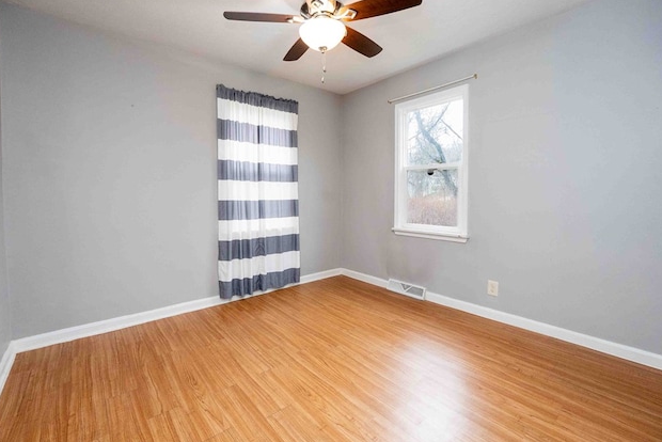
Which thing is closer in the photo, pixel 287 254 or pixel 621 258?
pixel 621 258

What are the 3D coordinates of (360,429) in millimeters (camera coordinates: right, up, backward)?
(145, -1052, -1431)

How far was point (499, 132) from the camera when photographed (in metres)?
2.63

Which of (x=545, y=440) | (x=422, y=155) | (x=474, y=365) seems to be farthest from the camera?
(x=422, y=155)

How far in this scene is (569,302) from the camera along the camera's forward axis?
231cm

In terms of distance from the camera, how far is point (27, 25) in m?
2.10

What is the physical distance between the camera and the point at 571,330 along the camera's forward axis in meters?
2.30

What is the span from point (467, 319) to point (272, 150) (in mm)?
2756

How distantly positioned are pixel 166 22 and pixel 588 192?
361cm

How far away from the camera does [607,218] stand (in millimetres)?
2128

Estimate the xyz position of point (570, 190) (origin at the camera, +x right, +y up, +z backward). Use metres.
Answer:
(1.89, 0.24, -2.27)

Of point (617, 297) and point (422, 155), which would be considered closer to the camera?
point (617, 297)

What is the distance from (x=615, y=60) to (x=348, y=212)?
2933mm

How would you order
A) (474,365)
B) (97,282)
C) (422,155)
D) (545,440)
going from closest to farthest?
(545,440), (474,365), (97,282), (422,155)

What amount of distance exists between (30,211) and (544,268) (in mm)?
4126

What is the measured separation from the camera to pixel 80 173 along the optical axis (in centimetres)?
232

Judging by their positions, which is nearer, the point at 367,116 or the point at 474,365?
the point at 474,365

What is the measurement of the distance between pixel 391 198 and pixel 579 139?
5.97ft

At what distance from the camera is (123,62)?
8.14 ft

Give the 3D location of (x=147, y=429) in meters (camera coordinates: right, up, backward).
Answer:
(-0.93, -1.06, -1.42)

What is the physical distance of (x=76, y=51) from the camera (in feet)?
7.46

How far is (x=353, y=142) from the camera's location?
4.01 meters

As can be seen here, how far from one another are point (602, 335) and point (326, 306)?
7.43 feet
